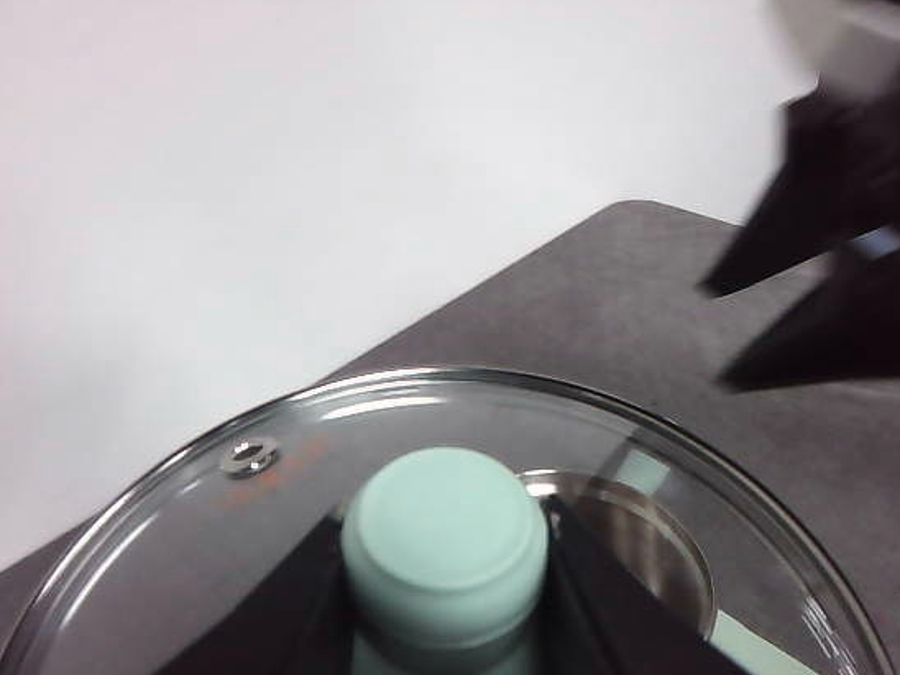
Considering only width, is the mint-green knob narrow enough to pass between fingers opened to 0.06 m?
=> Yes.
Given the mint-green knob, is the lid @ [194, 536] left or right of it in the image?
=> Left.
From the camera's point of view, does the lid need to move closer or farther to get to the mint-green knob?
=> Closer.
